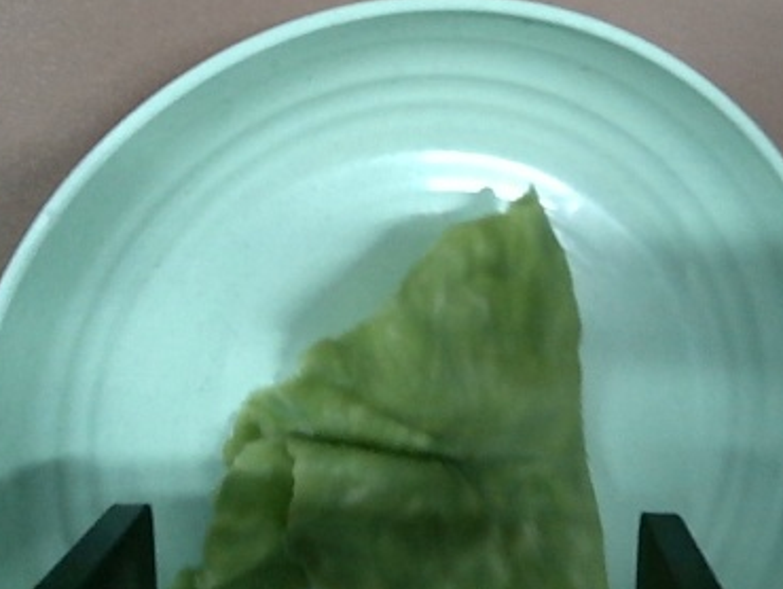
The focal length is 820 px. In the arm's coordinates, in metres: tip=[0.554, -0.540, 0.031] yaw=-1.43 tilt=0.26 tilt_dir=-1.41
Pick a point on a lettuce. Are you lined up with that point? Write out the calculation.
Lettuce: pixel (424, 445)
Spot straight below the gripper: (386, 526)
Offset right in the picture ≈ 0.008 m
Offset up in the picture ≈ 0.017 m
Picture right, in the arm's axes = (cos(yaw), sin(yaw)) = (cos(-1.43), sin(-1.43)) = (0.140, -0.990)
Picture up, in the arm's axes = (-sin(yaw), cos(yaw)) = (0.990, 0.140)
Move = offset right × picture right + offset up × picture up = 0.008 × (0.140, -0.990) + 0.017 × (0.990, 0.140) = (0.018, -0.006) m
New position = tip + move = (0.554, -0.540) + (0.018, -0.006) = (0.572, -0.546) m
Length of the move = √(0.018² + (-0.006)²) = 0.019 m
Lined up (within 0.02 m)? 0.019 < 0.02, so yes
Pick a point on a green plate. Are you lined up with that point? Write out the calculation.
Green plate: pixel (149, 274)
Spot straight below the gripper: (386, 526)
Offset right in the picture ≈ -0.047 m
Offset up in the picture ≈ 0.055 m
Picture right, in the arm's axes = (cos(yaw), sin(yaw)) = (cos(-1.43), sin(-1.43)) = (0.140, -0.990)
Picture up, in the arm's axes = (-sin(yaw), cos(yaw)) = (0.990, 0.140)
Move = offset right × picture right + offset up × picture up = -0.047 × (0.140, -0.990) + 0.055 × (0.990, 0.140) = (0.048, 0.054) m
New position = tip + move = (0.554, -0.540) + (0.048, 0.054) = (0.602, -0.486) m
Length of the move = √(0.048² + 0.054²) = 0.072 m
Lined up (within 0.02 m)? 0.072 ≥ 0.02, so no
